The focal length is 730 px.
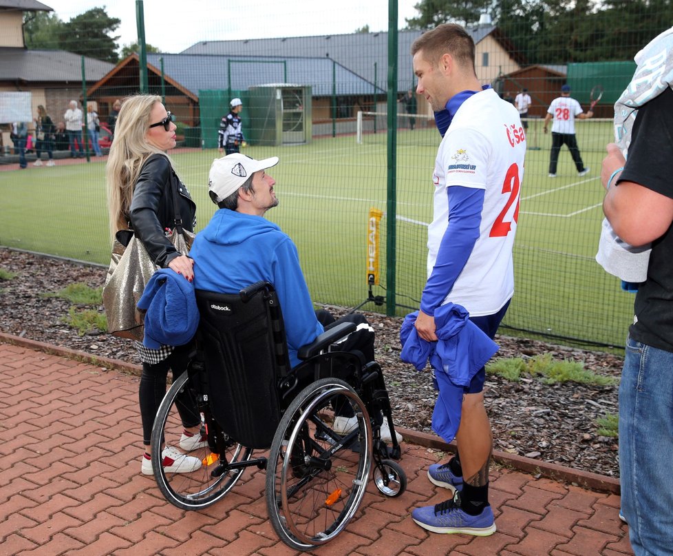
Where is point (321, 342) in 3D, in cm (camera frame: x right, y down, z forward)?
(-6, 28, 320)

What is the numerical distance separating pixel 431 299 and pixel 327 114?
7.50 metres

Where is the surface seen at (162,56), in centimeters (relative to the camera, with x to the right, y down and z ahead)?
(-243, -308, 1023)

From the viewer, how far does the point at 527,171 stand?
1755cm

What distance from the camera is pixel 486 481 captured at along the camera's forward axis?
10.6 feet

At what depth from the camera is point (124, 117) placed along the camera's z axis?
388 cm

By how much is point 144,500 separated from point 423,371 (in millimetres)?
2223

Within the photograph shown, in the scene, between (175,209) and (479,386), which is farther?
(175,209)

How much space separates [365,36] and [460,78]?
5288 mm

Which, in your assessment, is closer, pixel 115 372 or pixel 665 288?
pixel 665 288

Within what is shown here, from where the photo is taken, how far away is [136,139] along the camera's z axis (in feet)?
12.6

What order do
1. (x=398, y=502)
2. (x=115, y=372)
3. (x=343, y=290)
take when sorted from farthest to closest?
1. (x=343, y=290)
2. (x=115, y=372)
3. (x=398, y=502)

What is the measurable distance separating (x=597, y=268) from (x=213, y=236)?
6.40 metres

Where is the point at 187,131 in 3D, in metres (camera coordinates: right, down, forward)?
(-2.43, -2.38, 11.97)

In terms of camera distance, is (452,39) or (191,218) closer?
(452,39)

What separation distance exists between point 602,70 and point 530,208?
613cm

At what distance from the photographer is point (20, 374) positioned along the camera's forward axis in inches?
212

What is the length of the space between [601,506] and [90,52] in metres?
9.26

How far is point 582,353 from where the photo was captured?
18.4 ft

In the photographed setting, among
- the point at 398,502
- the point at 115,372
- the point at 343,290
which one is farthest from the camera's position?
the point at 343,290

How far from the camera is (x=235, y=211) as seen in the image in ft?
10.6

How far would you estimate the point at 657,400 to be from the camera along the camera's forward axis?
6.70 ft

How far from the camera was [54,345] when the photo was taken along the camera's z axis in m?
5.94
